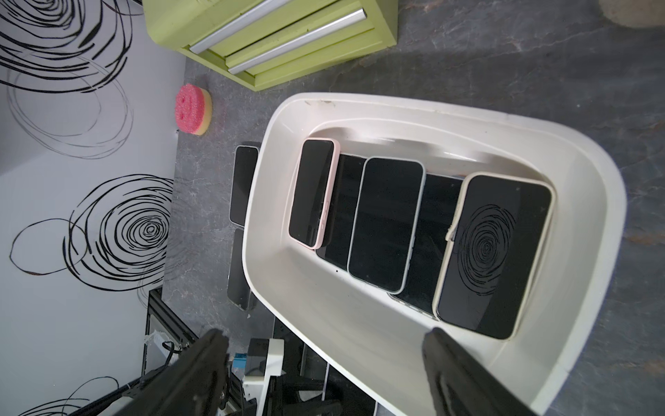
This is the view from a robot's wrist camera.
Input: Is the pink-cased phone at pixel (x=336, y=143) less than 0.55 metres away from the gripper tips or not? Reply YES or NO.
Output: YES.
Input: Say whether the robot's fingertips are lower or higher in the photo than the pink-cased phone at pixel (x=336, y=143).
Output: Lower.
